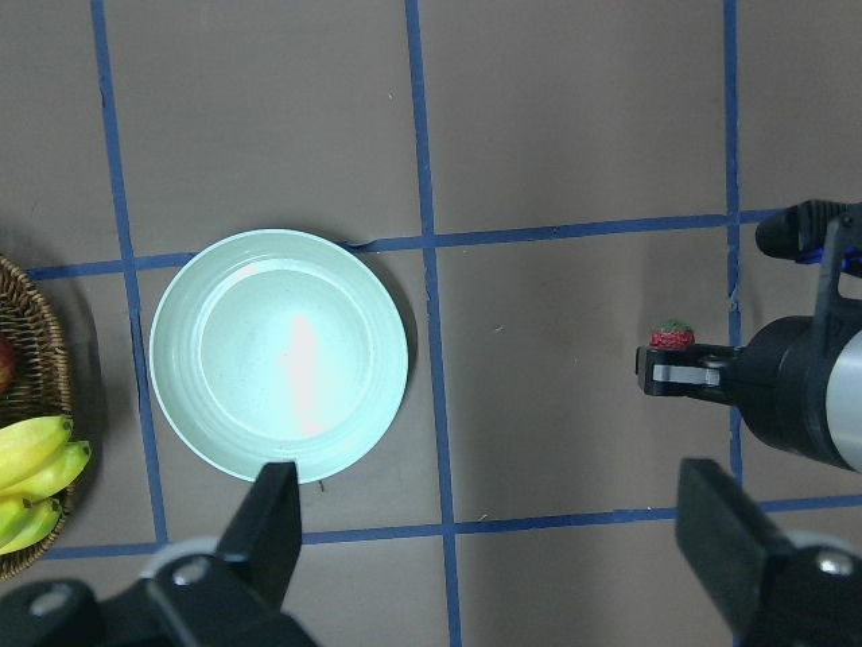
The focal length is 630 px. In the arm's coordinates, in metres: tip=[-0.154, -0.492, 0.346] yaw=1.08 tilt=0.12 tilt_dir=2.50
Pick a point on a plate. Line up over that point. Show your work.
Plate: at (279, 344)
Spot straight below the gripper: (459, 331)
Error right in the picture ≈ -0.142 m
Error up in the picture ≈ -0.008 m
Picture right, in the arm's axes = (cos(yaw), sin(yaw)) = (cos(1.08), sin(1.08)) = (0.471, 0.882)
Picture up, in the arm's axes = (-sin(yaw), cos(yaw)) = (-0.882, 0.471)
Move = error right × picture right + error up × picture up = -0.142 × (0.471, 0.882) + (-0.008) × (-0.882, 0.471) = (-0.060, -0.129) m
New position = tip + move = (-0.154, -0.492) + (-0.060, -0.129) = (-0.214, -0.621) m
Length of the move = √((-0.060)² + (-0.129)²) = 0.142 m
Lined up to begin with (within 0.02 m)? 0.142 ≥ 0.02, so no
